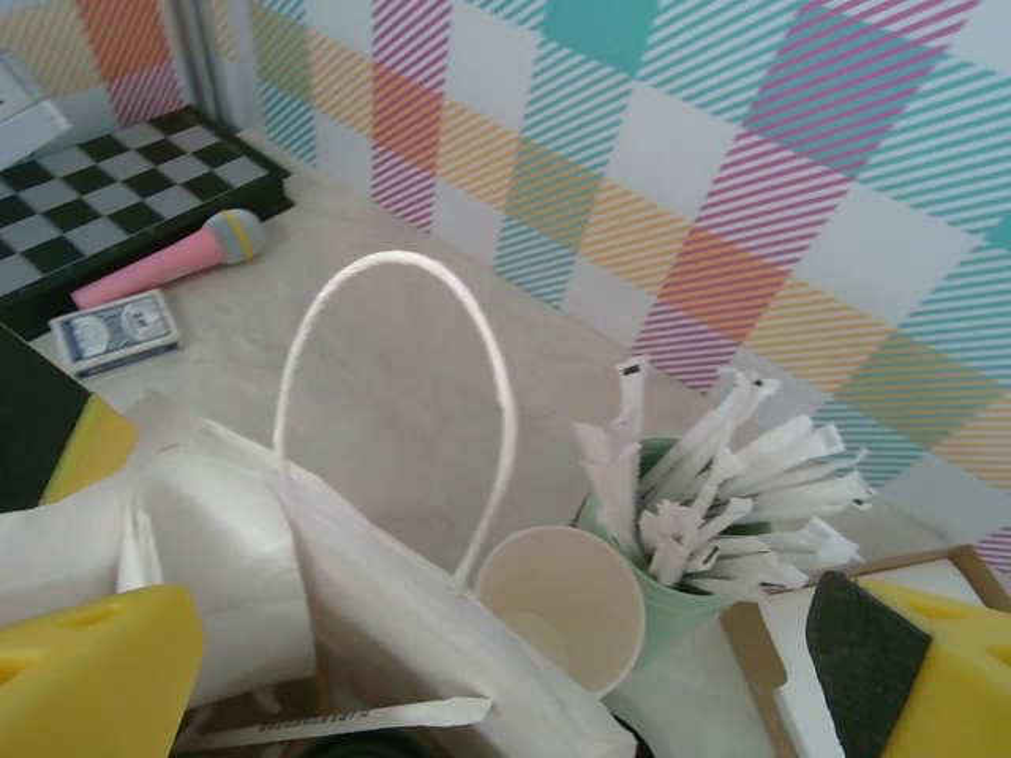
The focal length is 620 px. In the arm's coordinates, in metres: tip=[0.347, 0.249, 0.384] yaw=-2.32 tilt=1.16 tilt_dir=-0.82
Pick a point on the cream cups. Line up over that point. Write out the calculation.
Cream cups: at (561, 608)
Spot straight below the gripper: below the picture
Offset right in the picture ≈ 0.072 m
Offset up in the picture ≈ 0.090 m
Picture right, in the arm's axes = (cos(yaw), sin(yaw)) = (cos(-2.32), sin(-2.32)) = (-0.681, -0.732)
Picture up, in the arm's axes = (-sin(yaw), cos(yaw)) = (0.732, -0.681)
Move = offset right × picture right + offset up × picture up = 0.072 × (-0.681, -0.732) + 0.090 × (0.732, -0.681) = (0.017, -0.114) m
New position = tip + move = (0.347, 0.249) + (0.017, -0.114) = (0.364, 0.135) m
Length of the move = √(0.017² + (-0.114)²) = 0.115 m
Lined up before the move (within 0.02 m)? 0.115 ≥ 0.02, so no
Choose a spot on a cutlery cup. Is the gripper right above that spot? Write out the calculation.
Cutlery cup: at (695, 537)
Spot straight below the gripper: below the picture
Offset right in the picture ≈ 0.120 m
Offset up in the picture ≈ 0.100 m
Picture right, in the arm's axes = (cos(yaw), sin(yaw)) = (cos(-2.32), sin(-2.32)) = (-0.681, -0.732)
Picture up, in the arm's axes = (-sin(yaw), cos(yaw)) = (0.732, -0.681)
Move = offset right × picture right + offset up × picture up = 0.120 × (-0.681, -0.732) + 0.100 × (0.732, -0.681) = (-0.009, -0.156) m
New position = tip + move = (0.347, 0.249) + (-0.009, -0.156) = (0.338, 0.093) m
Length of the move = √((-0.009)² + (-0.156)²) = 0.156 m
Lined up (within 0.02 m)? 0.156 ≥ 0.02, so no
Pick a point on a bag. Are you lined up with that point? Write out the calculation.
Bag: at (364, 600)
Spot straight below the gripper: below the picture
Offset right in the picture ≈ -0.032 m
Offset up in the picture ≈ 0.068 m
Picture right, in the arm's axes = (cos(yaw), sin(yaw)) = (cos(-2.32), sin(-2.32)) = (-0.681, -0.732)
Picture up, in the arm's axes = (-sin(yaw), cos(yaw)) = (0.732, -0.681)
Move = offset right × picture right + offset up × picture up = -0.032 × (-0.681, -0.732) + 0.068 × (0.732, -0.681) = (0.072, -0.023) m
New position = tip + move = (0.347, 0.249) + (0.072, -0.023) = (0.419, 0.226) m
Length of the move = √(0.072² + (-0.023)²) = 0.076 m
Lined up (within 0.02 m)? 0.076 ≥ 0.02, so no
